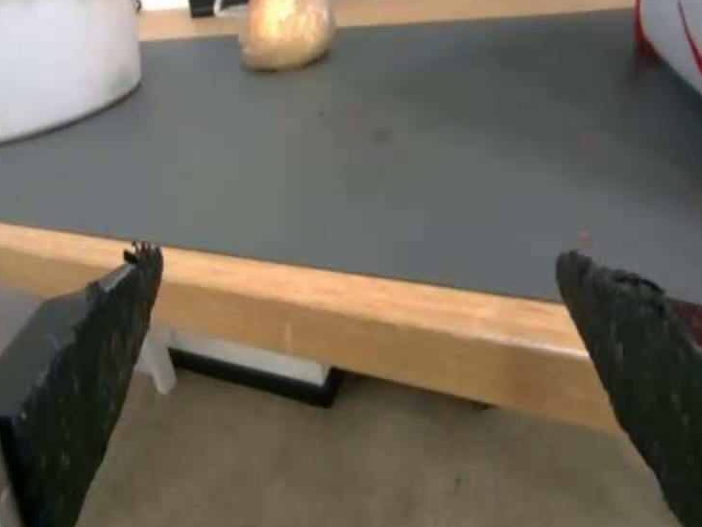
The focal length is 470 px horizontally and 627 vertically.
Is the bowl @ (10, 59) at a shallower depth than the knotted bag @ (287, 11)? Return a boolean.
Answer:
True
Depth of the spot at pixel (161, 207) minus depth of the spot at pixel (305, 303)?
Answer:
Approx. 0.076 meters.
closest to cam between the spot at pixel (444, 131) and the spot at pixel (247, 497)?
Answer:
The spot at pixel (444, 131).
